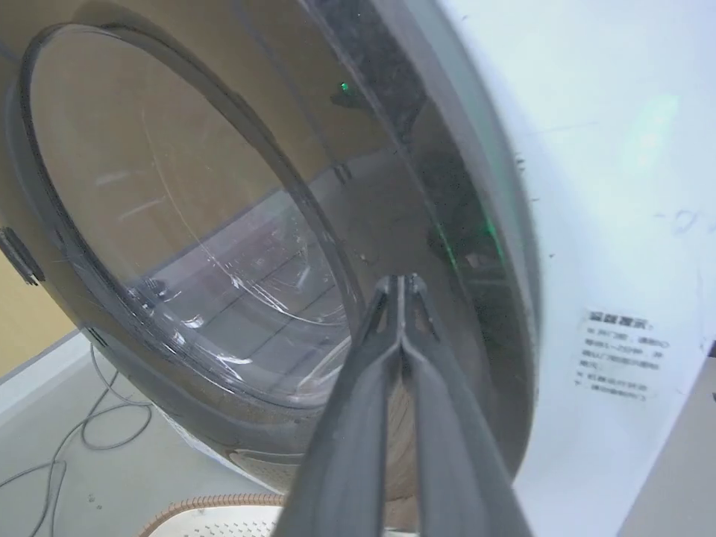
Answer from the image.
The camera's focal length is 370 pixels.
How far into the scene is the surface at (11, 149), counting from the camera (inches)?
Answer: 10.9 inches
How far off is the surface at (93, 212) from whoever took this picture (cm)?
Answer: 32.7 centimetres
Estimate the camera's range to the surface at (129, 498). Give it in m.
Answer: 0.650 metres
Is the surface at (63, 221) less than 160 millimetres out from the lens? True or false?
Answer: false
